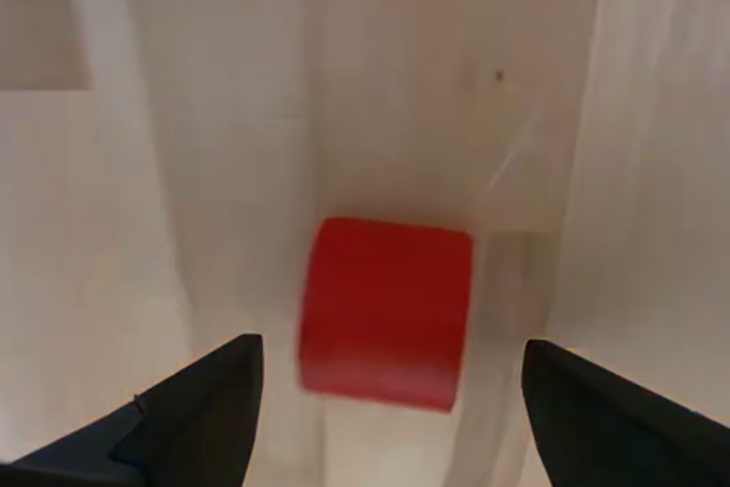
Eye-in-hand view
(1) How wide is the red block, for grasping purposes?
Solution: 3.0 centimeters
